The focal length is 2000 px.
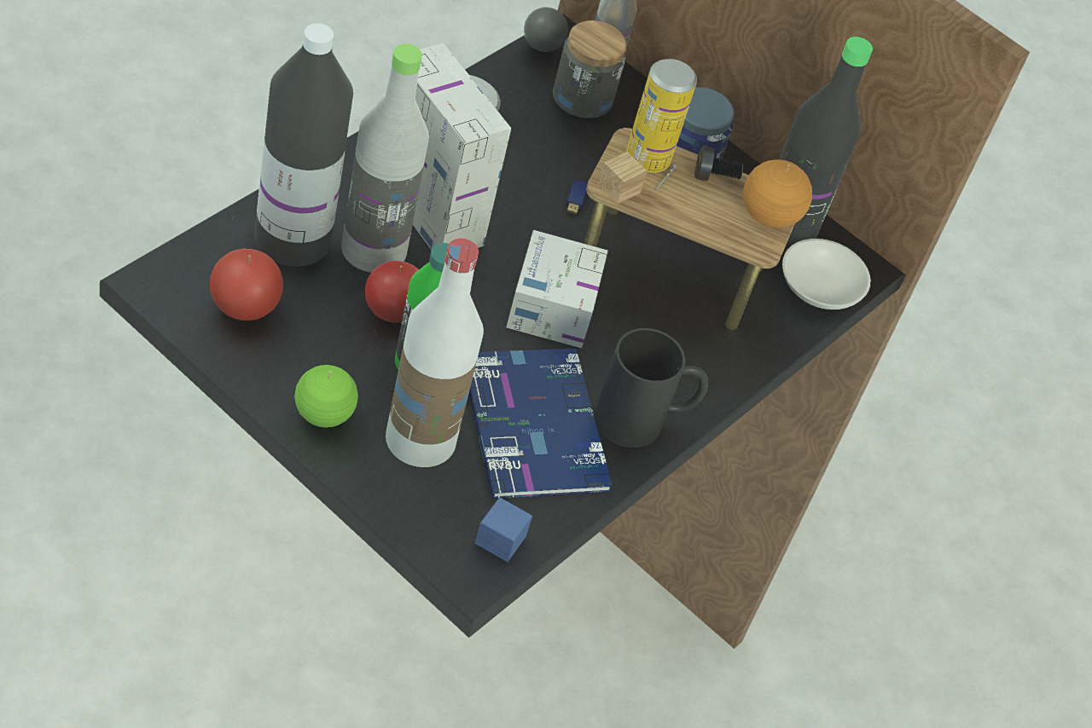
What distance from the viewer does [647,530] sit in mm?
3093

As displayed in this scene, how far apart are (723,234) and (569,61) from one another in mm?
349

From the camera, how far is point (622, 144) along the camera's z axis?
2308 millimetres

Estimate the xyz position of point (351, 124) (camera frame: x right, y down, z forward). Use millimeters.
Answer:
(-356, -439, 3668)

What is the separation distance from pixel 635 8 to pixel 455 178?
0.419m

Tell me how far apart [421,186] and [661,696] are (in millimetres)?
1063

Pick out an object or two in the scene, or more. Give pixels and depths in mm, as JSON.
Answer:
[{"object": "ball", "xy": [545, 29], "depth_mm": 2529}, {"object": "jar", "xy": [589, 69], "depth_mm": 2440}]

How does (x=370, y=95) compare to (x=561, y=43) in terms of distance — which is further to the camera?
(x=370, y=95)

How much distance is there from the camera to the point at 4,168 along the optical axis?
11.305 feet

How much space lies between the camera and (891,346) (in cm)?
356.2

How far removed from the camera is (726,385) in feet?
7.442

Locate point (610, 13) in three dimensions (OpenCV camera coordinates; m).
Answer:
(0.080, -0.434, 2.473)

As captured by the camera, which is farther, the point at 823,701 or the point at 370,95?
the point at 370,95

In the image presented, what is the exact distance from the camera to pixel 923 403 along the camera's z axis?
3.489 metres

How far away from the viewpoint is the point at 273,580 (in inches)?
118.84

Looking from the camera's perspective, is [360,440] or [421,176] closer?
[360,440]

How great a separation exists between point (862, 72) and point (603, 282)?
38.1 centimetres

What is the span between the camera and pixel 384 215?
7.238ft
